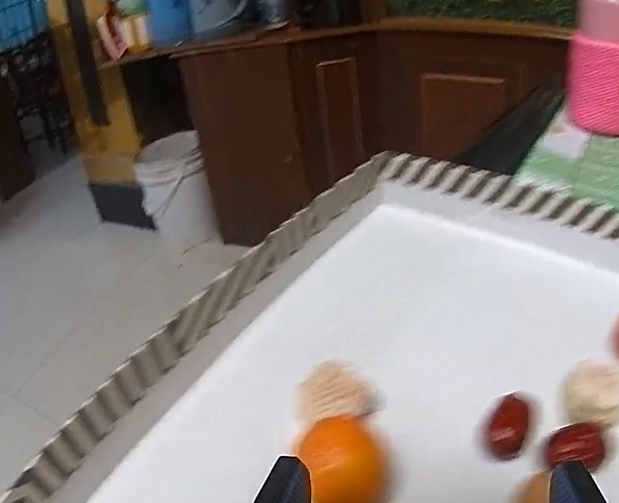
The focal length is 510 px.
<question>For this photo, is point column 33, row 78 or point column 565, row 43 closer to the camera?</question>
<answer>Point column 565, row 43.</answer>
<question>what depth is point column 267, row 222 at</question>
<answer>1.72 m.</answer>
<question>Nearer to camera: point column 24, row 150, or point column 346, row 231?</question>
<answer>Point column 346, row 231.</answer>
